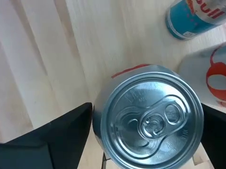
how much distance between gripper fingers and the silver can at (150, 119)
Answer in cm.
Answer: 3 cm
